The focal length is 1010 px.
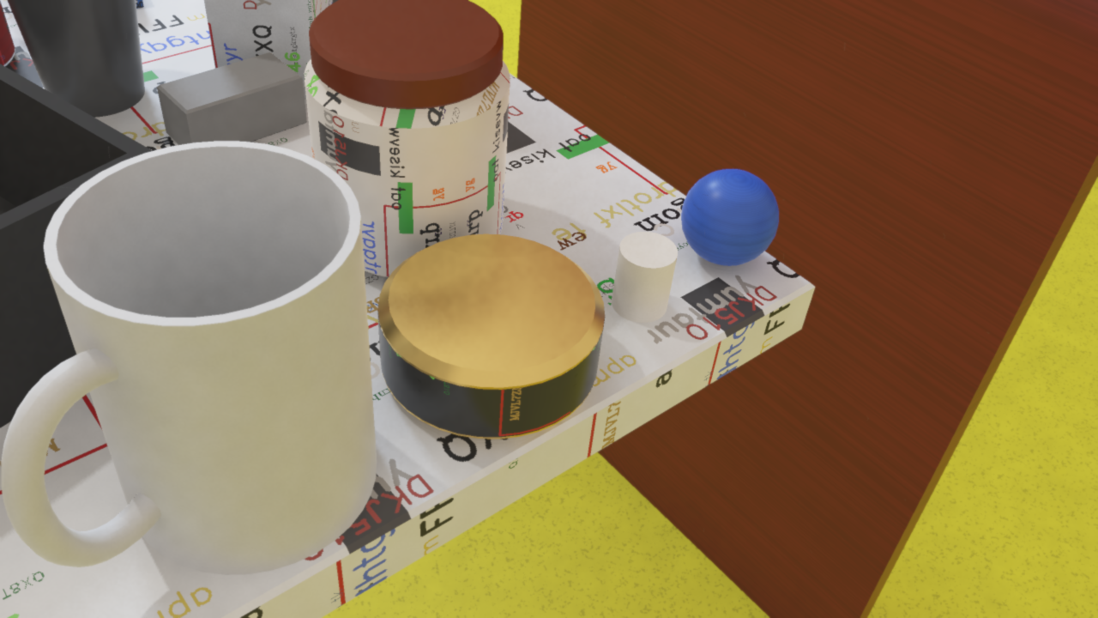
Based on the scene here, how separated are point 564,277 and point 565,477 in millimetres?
778

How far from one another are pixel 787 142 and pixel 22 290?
0.566 m

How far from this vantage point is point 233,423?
27.4cm

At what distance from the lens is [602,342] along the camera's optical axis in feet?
1.352

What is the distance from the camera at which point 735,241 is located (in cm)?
42.9

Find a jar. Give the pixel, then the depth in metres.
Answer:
(411, 119), 0.376 metres

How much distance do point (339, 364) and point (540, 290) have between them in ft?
0.361

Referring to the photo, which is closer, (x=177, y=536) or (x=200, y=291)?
(x=177, y=536)

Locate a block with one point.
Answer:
[233,102]

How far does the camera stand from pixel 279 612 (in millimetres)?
324

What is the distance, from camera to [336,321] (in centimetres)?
27.8

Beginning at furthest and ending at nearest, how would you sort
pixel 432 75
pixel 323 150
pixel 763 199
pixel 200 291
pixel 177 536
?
pixel 763 199 > pixel 323 150 > pixel 432 75 > pixel 200 291 > pixel 177 536

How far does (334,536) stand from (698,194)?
0.694 feet

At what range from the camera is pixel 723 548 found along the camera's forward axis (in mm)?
1039

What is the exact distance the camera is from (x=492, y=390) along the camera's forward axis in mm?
347

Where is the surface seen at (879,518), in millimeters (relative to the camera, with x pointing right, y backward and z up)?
(276, -839, -174)

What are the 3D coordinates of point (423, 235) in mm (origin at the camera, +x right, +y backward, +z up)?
(-51, -410, 30)

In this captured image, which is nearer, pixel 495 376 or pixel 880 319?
pixel 495 376

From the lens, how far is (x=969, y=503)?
1.151 meters
